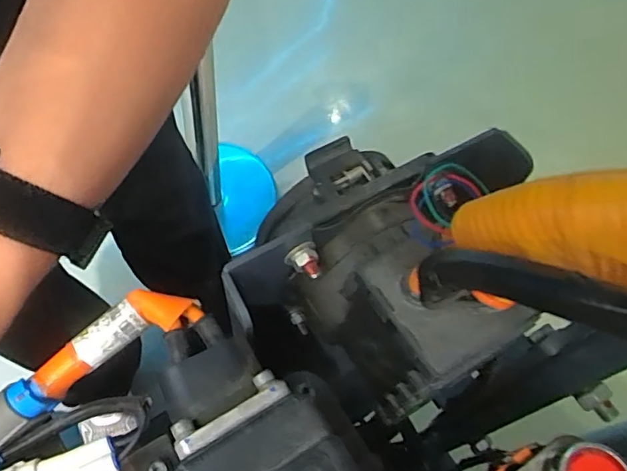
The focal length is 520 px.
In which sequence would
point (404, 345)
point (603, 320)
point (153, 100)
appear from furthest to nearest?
point (153, 100) → point (404, 345) → point (603, 320)

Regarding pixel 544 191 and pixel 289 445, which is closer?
pixel 544 191

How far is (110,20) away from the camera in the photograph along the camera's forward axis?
17.9cm

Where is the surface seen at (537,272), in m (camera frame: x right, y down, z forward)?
(0.049, 0.008, 0.115)

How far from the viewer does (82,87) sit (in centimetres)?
17.9

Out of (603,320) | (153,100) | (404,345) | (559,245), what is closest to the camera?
(603,320)

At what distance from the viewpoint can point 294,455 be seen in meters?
0.150

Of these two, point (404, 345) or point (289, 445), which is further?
point (404, 345)

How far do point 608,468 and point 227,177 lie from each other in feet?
3.345

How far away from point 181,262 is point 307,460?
1.744 feet

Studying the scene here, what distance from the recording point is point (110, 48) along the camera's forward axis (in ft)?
0.591

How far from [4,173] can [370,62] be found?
4.531 feet

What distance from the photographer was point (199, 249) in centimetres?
67.8

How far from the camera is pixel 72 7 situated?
181mm

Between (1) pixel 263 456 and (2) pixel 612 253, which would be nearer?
(2) pixel 612 253

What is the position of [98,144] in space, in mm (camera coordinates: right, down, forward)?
(-79, -33, 189)

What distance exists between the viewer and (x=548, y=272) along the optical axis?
113 millimetres

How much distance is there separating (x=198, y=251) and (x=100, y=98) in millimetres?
505

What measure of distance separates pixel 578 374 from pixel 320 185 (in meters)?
0.154

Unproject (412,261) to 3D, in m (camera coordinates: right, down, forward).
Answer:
(0.034, 0.009, 0.180)

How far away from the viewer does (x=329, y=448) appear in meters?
0.152

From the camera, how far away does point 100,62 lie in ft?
0.589

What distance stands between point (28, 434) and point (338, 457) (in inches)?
4.60
